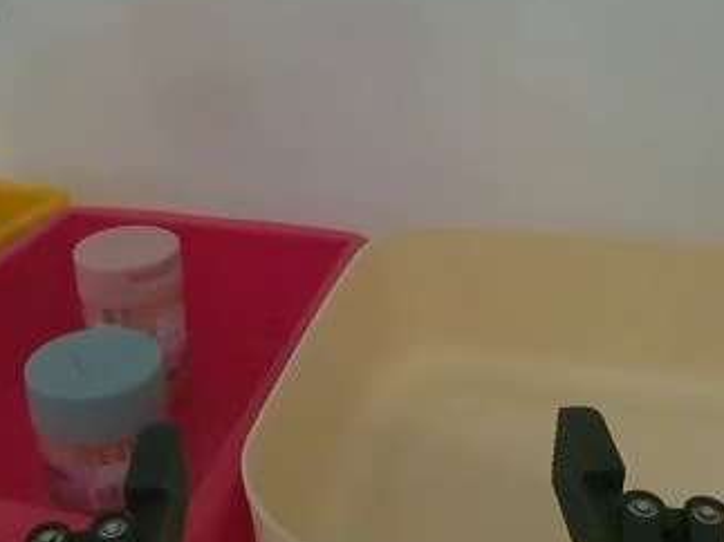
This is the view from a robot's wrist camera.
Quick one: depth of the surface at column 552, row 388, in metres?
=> Depth: 0.456m.
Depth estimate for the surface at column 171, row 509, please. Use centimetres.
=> Approximately 15.9cm.
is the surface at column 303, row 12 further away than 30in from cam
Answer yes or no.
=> no
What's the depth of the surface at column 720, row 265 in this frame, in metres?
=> 0.429m from the camera.
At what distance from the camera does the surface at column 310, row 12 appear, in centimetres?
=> About 48.8cm.
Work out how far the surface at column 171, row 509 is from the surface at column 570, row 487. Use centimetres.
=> Straight line: 7.4cm.
